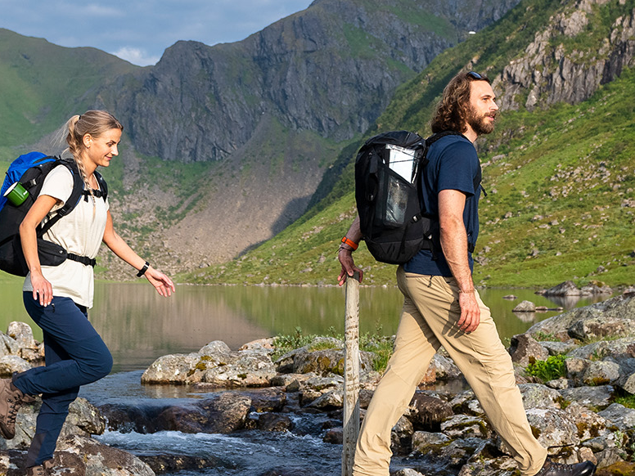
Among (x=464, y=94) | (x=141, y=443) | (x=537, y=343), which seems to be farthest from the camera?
(x=537, y=343)

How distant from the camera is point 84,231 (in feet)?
28.5

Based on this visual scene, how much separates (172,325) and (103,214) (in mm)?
68661

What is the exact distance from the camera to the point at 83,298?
350 inches

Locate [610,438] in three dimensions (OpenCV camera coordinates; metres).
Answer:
(5.09, 3.46, 14.88)

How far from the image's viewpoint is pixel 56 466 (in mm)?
9534

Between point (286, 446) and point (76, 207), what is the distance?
13063 mm

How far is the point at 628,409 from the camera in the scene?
665 inches

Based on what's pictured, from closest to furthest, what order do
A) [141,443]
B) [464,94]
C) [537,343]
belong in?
[464,94], [141,443], [537,343]

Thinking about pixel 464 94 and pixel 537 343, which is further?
pixel 537 343

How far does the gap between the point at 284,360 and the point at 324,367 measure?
4042mm

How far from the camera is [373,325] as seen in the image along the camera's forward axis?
5898 centimetres

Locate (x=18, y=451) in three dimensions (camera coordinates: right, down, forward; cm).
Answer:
(-362, 257, 1037)

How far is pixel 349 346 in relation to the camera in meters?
10.2

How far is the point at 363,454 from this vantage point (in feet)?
28.9

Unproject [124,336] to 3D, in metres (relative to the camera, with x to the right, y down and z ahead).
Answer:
(-13.89, 6.97, 60.99)

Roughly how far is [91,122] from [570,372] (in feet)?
61.2

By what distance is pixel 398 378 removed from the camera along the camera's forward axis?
27.8ft

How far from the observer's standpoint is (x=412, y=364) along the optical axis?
8479mm

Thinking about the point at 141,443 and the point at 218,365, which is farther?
the point at 218,365

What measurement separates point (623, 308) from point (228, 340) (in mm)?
25939

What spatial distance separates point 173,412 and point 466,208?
729 inches
